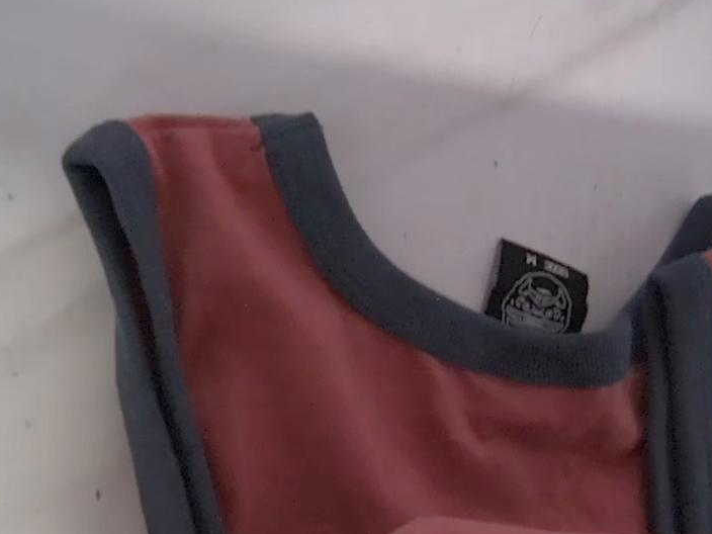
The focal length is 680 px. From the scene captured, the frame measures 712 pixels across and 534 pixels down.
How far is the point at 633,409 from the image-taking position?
0.25 m

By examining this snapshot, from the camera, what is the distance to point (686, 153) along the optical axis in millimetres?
268

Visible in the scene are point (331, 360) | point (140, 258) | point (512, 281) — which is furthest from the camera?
point (512, 281)

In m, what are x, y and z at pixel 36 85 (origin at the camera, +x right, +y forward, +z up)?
(-0.083, 0.180, 0.043)

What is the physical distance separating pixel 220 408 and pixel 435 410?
70 millimetres

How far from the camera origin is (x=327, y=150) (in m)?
0.20

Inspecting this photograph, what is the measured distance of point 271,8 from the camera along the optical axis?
0.675ft

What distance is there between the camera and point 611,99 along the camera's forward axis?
254 millimetres

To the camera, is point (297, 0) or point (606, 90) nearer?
point (297, 0)

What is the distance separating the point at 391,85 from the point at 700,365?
0.14 meters

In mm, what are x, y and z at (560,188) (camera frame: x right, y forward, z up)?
(70, 245, 24)

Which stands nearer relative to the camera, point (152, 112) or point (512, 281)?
point (152, 112)

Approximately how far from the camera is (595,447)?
24.3 centimetres

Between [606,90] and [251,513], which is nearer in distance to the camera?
[251,513]

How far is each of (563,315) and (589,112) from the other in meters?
0.07

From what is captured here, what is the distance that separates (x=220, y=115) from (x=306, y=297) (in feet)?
0.18

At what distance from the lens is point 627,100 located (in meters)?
0.26

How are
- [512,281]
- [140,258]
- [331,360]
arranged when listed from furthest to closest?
1. [512,281]
2. [331,360]
3. [140,258]

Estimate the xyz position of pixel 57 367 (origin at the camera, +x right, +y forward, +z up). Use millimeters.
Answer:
(-81, 178, -26)

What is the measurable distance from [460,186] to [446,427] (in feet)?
0.24

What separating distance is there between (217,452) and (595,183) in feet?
0.52

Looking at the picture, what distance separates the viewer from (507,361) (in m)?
0.23

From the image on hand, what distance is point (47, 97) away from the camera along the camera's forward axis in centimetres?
18.1
